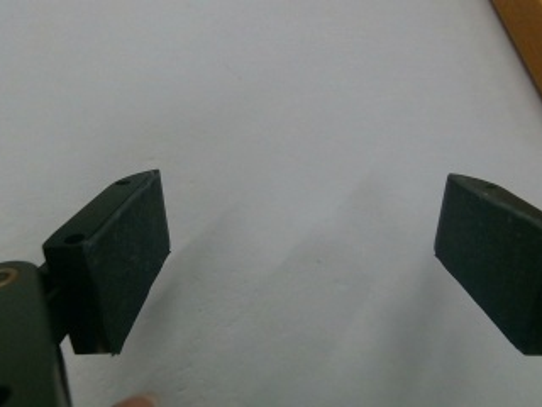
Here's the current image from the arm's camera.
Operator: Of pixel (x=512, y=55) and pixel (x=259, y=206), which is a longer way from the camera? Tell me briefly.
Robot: Pixel (x=512, y=55) is deeper.
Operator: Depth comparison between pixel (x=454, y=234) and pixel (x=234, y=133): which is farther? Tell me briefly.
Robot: It would be pixel (x=234, y=133).
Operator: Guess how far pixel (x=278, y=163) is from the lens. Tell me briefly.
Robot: Roughly 13.7 centimeters from the viewpoint.
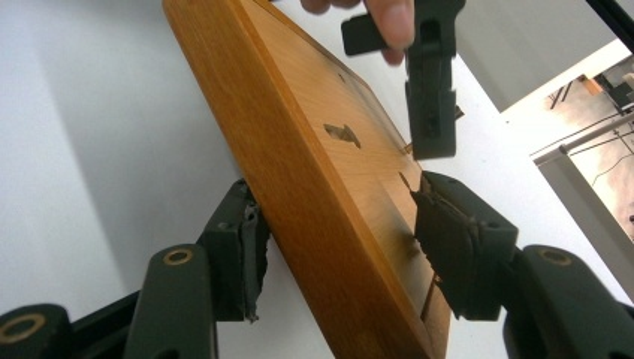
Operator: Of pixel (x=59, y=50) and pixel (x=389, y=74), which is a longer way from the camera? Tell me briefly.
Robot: Pixel (x=389, y=74) is deeper.
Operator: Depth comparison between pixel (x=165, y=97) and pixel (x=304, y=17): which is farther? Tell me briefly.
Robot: It would be pixel (x=304, y=17).
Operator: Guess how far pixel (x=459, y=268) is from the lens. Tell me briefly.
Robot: Roughly 7.5 centimeters from the viewpoint.
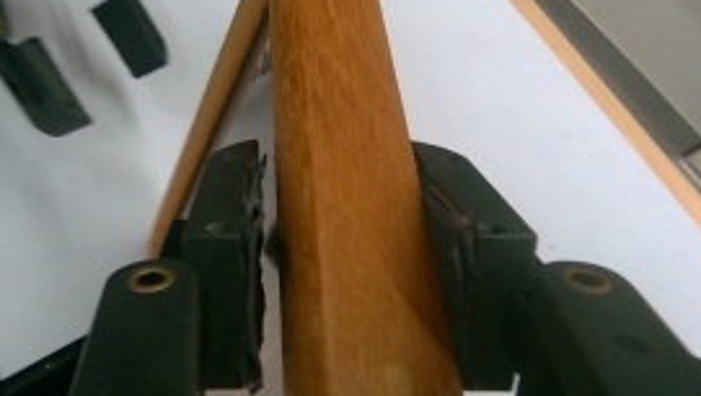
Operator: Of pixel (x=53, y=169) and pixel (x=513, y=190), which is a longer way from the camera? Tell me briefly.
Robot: Pixel (x=513, y=190) is deeper.
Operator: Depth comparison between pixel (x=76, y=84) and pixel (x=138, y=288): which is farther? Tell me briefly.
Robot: It would be pixel (x=76, y=84).
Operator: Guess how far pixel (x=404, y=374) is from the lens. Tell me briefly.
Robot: Roughly 7.6 centimeters from the viewpoint.
